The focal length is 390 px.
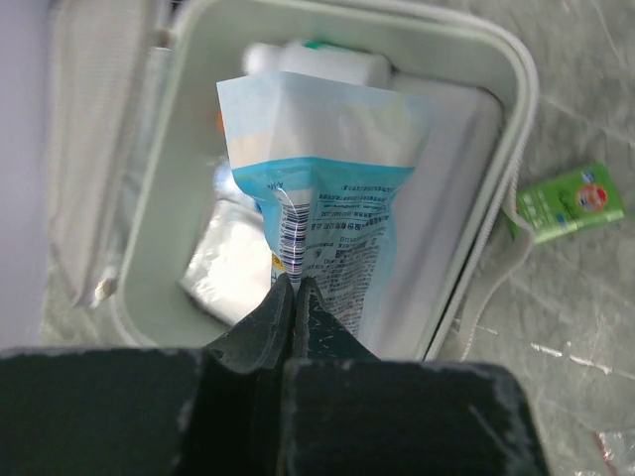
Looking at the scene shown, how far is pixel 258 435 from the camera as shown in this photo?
0.193 ft

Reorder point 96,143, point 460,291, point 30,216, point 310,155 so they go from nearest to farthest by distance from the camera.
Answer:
point 310,155
point 460,291
point 96,143
point 30,216

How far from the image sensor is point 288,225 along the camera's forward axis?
138mm

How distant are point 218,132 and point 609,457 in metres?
0.347

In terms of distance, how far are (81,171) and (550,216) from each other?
0.337m

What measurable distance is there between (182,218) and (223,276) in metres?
0.057

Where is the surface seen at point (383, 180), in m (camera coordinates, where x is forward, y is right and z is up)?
(0.154, 0.027, 0.024)

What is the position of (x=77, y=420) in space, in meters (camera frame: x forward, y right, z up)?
(0.031, -0.019, -0.015)

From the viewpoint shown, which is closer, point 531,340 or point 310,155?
point 310,155

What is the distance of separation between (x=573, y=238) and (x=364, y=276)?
15.6 centimetres

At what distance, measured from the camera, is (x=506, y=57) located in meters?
0.180

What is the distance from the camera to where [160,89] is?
26.1 centimetres

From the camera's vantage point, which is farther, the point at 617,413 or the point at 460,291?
the point at 617,413

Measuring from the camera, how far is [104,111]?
276 mm

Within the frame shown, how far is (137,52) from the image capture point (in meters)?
0.248

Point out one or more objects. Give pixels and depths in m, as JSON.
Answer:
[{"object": "blue-and-white pouch", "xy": [327, 188], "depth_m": 0.141}]

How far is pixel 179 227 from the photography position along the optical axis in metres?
0.311

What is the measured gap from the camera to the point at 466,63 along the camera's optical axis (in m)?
0.220
